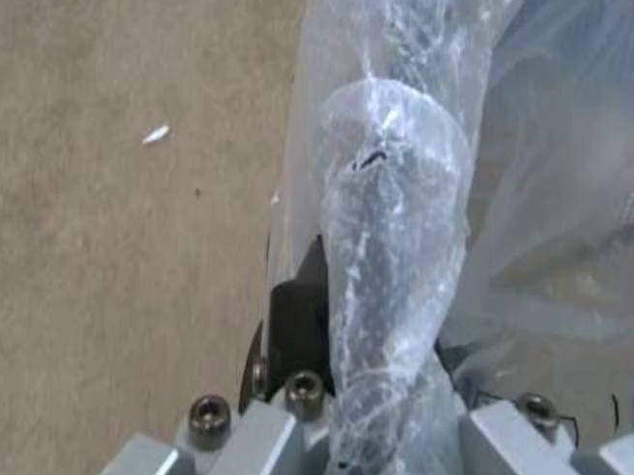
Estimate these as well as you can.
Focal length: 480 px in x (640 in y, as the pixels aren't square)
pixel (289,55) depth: 53 centimetres.
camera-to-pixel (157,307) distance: 42 centimetres.
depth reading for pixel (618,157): 20 centimetres.
